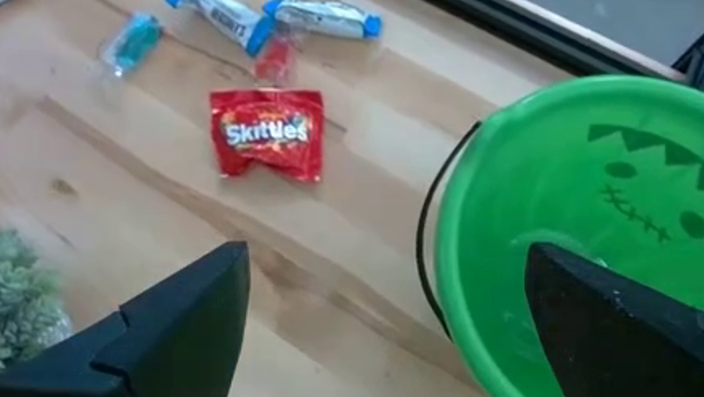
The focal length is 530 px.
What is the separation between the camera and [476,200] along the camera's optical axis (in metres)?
0.25

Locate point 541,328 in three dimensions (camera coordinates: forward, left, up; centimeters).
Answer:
(10.1, -3.6, -2.5)

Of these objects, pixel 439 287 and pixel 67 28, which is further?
pixel 67 28

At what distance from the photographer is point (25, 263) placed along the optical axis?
10.86 inches

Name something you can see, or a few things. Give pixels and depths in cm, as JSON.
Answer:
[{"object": "green bucket", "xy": [631, 251], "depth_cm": 32.4}]

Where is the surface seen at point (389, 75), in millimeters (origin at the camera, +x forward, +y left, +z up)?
(397, -28, 93)

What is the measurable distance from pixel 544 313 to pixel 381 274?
10.01 inches

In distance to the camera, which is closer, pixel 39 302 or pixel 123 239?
pixel 39 302

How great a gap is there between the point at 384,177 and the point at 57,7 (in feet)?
1.03

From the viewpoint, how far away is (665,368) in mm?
68

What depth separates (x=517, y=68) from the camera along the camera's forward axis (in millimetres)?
392

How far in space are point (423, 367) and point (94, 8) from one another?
381mm

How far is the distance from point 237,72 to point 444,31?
0.536ft

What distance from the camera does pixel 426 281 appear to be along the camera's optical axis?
0.34m

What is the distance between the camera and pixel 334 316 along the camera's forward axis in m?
0.34

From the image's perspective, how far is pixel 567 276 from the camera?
0.09m

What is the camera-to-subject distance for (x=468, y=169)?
0.23 meters

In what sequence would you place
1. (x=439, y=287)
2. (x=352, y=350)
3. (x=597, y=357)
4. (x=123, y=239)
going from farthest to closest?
(x=123, y=239)
(x=352, y=350)
(x=439, y=287)
(x=597, y=357)
